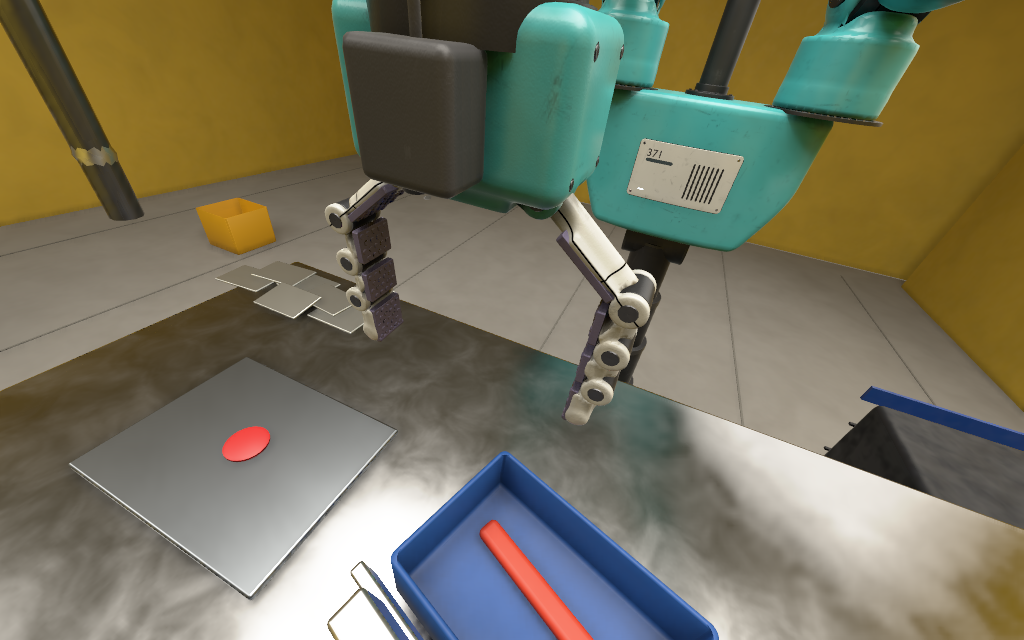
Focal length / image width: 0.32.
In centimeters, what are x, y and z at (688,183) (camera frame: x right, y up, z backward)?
(33.0, 25.5, -67.5)

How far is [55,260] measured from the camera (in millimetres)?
2095

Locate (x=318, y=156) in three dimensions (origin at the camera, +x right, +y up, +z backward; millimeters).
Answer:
(-2268, 1916, -4234)

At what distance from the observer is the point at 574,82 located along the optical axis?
93 millimetres

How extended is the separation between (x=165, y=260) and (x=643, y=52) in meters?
2.850

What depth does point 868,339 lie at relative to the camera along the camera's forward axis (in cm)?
238.7

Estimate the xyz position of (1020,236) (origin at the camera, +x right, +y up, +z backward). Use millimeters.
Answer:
(3231, 531, -2296)

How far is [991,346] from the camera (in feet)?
7.341

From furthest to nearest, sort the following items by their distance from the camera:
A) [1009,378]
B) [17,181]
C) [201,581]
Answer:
1. [17,181]
2. [1009,378]
3. [201,581]

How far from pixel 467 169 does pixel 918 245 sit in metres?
4.714

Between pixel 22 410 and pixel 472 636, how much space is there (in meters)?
0.564

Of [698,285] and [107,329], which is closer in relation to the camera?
[107,329]

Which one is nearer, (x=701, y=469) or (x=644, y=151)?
(x=701, y=469)

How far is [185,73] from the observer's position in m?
2.914

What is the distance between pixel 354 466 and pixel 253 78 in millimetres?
4429

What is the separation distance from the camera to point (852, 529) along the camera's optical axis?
1.342ft

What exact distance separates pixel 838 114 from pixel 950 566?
0.601m

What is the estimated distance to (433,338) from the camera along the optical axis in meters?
0.597

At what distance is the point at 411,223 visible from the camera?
309.7 centimetres

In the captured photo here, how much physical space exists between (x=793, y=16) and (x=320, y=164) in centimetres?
462.8

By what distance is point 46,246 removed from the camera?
220.1 cm

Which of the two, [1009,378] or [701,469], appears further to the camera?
[1009,378]

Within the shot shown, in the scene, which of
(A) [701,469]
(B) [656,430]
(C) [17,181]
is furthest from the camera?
(C) [17,181]
